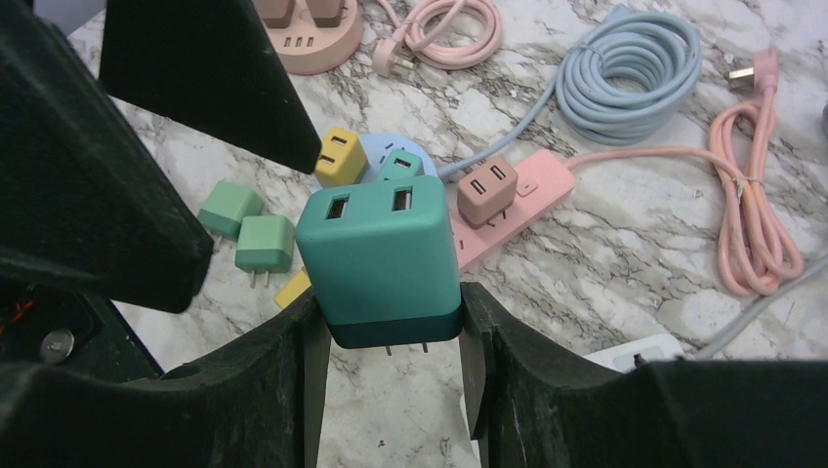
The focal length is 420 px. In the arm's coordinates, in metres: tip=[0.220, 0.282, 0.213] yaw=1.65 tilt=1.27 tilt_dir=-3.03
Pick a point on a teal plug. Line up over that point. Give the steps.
Teal plug: pixel (375, 243)
Spot straight below the gripper: (397, 288)
Offset right in the image ~ 0.001 m
Offset up in the image ~ -0.001 m
Image right, in the arm's axes = (cos(yaw), sin(yaw)) = (cos(1.65), sin(1.65)) = (-0.079, 0.997)
Image up, in the arm's axes = (-sin(yaw), cos(yaw)) = (-0.997, -0.079)
Move = offset right * image right + offset up * image up = 0.001 * (-0.079, 0.997) + (-0.001) * (-0.997, -0.079) = (0.001, 0.001) m
Target = tip + move = (0.220, 0.282) + (0.001, 0.001) = (0.221, 0.283) m
Length of the move = sqrt(0.001**2 + 0.001**2) = 0.001 m
Already lined up (within 0.02 m)? 0.001 < 0.02, so yes
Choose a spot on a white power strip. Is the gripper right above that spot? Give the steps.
White power strip: pixel (625, 356)
Spot straight below the gripper: (397, 288)
Offset right in the image ~ 0.136 m
Offset up in the image ~ -0.008 m
Image right, in the arm's axes = (cos(yaw), sin(yaw)) = (cos(1.65), sin(1.65)) = (-0.079, 0.997)
Image up, in the arm's axes = (-sin(yaw), cos(yaw)) = (-0.997, -0.079)
Move = offset right * image right + offset up * image up = 0.136 * (-0.079, 0.997) + (-0.008) * (-0.997, -0.079) = (-0.003, 0.136) m
Target = tip + move = (0.220, 0.282) + (-0.003, 0.136) = (0.217, 0.418) m
Length of the move = sqrt((-0.003)**2 + 0.136**2) = 0.136 m
Lined up (within 0.02 m)? 0.136 >= 0.02, so no
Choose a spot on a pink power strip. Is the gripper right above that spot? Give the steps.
Pink power strip: pixel (544, 177)
Spot straight below the gripper: (397, 288)
Offset right in the image ~ 0.097 m
Offset up in the image ~ 0.134 m
Image right, in the arm's axes = (cos(yaw), sin(yaw)) = (cos(1.65), sin(1.65)) = (-0.079, 0.997)
Image up, in the arm's axes = (-sin(yaw), cos(yaw)) = (-0.997, -0.079)
Move = offset right * image right + offset up * image up = 0.097 * (-0.079, 0.997) + 0.134 * (-0.997, -0.079) = (-0.141, 0.086) m
Target = tip + move = (0.220, 0.282) + (-0.141, 0.086) = (0.079, 0.368) m
Length of the move = sqrt((-0.141)**2 + 0.086**2) = 0.165 m
Lined up (within 0.02 m)? 0.165 >= 0.02, so no
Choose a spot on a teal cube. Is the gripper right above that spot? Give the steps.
Teal cube: pixel (269, 233)
Spot straight below the gripper: (397, 288)
Offset right in the image ~ -0.134 m
Offset up in the image ~ 0.099 m
Image right, in the arm's axes = (cos(yaw), sin(yaw)) = (cos(1.65), sin(1.65)) = (-0.079, 0.997)
Image up, in the arm's axes = (-sin(yaw), cos(yaw)) = (-0.997, -0.079)
Move = offset right * image right + offset up * image up = -0.134 * (-0.079, 0.997) + 0.099 * (-0.997, -0.079) = (-0.088, -0.141) m
Target = tip + move = (0.220, 0.282) + (-0.088, -0.141) = (0.132, 0.141) m
Length of the move = sqrt((-0.088)**2 + (-0.141)**2) = 0.166 m
Lined up (within 0.02 m)? 0.166 >= 0.02, so no
